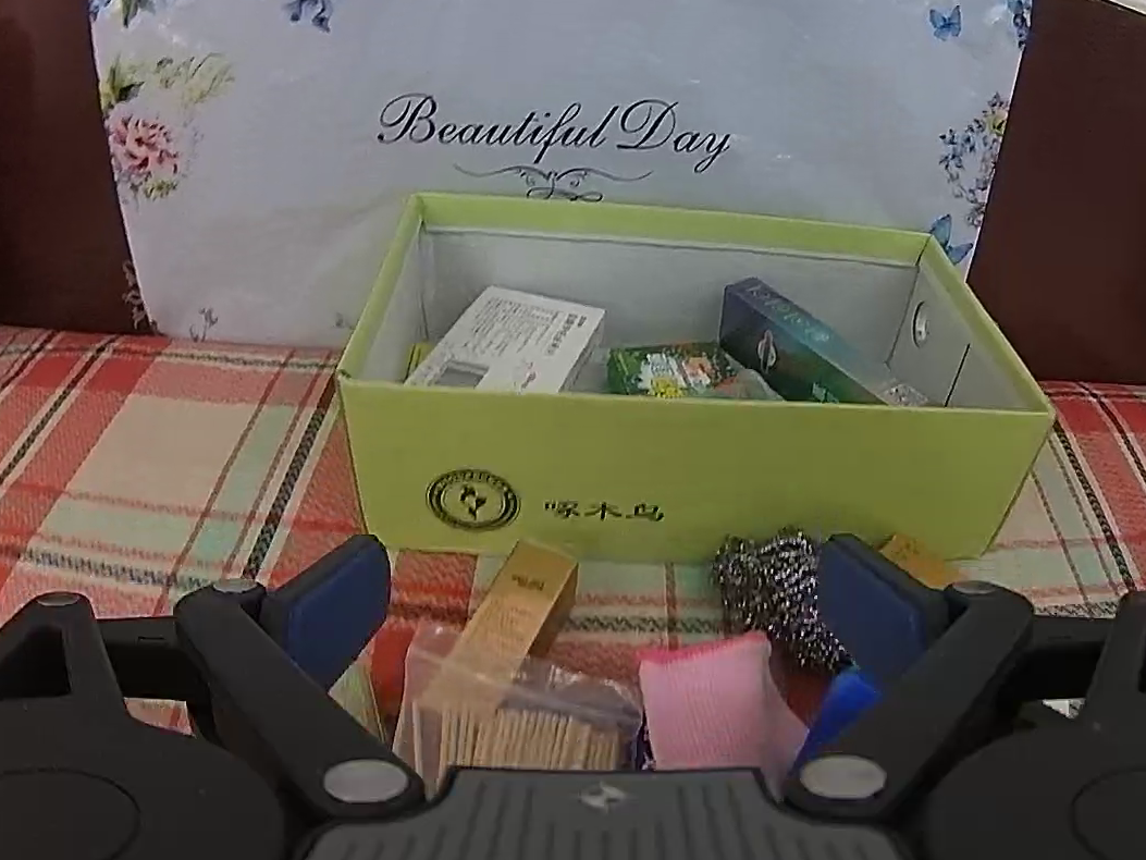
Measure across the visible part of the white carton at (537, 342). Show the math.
Real size ~ 7.4 cm
Edges: (443, 336), (597, 346)
Apparent size = sqrt((597 - 443)**2 + (346 - 336)**2) = 154 px
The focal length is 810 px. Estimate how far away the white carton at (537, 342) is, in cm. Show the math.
Depth = focal length * real size / apparent size = 810 * 7.4 / 154 = 38.9 cm
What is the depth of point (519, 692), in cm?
24.3
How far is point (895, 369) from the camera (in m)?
0.453
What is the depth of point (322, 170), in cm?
39.0
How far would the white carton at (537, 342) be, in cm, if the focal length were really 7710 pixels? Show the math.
Depth = focal length * real size / apparent size = 7710 * 7.4 / 154 = 370.5 cm
